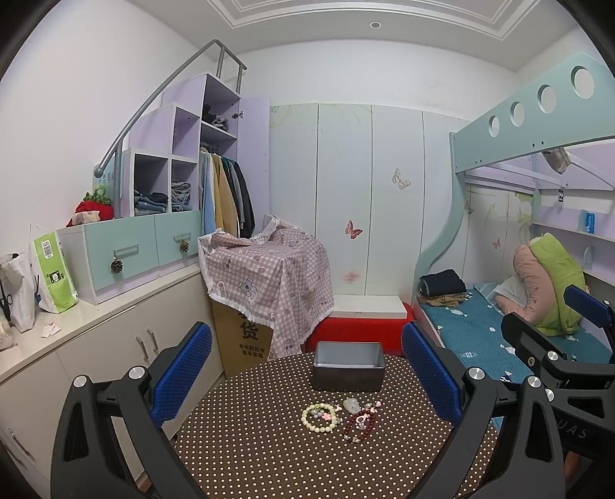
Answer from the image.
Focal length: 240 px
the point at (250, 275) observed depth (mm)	1081
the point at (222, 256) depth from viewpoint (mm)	1128
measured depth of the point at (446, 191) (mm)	1523
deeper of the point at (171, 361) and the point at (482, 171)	point at (482, 171)
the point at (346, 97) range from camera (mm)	1516
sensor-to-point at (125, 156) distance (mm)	715
